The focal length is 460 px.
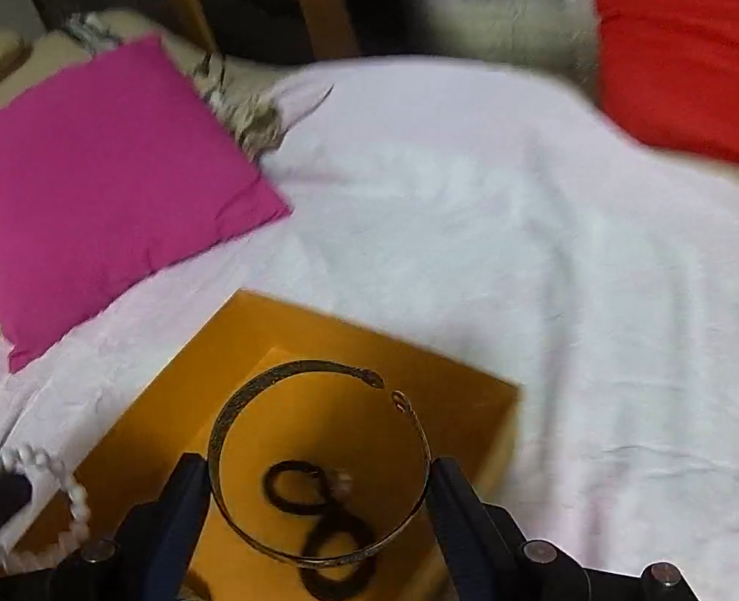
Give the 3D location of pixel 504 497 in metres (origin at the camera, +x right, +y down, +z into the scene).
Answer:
(0.074, 0.102, 0.218)

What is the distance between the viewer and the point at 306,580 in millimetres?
200

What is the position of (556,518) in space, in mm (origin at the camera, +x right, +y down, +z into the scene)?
(100, 108, 201)

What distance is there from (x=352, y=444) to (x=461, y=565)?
17.9 cm

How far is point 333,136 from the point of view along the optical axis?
0.561 meters

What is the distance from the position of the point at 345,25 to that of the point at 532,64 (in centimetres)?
38.6

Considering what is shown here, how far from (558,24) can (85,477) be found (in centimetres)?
99.7

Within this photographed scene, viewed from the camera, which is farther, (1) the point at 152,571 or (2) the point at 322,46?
(2) the point at 322,46

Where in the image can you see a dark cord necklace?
(319, 532)

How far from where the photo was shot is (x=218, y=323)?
0.288 meters

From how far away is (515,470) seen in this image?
0.227m

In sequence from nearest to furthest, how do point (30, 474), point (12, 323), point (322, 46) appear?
point (30, 474) < point (12, 323) < point (322, 46)

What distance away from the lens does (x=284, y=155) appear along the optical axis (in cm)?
59.1

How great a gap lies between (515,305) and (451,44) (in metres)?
0.788

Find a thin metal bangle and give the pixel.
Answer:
[231, 407]

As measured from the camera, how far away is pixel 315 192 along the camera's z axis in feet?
1.819

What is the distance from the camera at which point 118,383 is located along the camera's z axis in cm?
34.6

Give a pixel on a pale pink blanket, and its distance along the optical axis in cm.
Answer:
(564, 266), 34.1 cm

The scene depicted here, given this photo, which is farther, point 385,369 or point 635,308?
point 635,308

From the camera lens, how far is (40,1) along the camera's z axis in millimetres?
2643
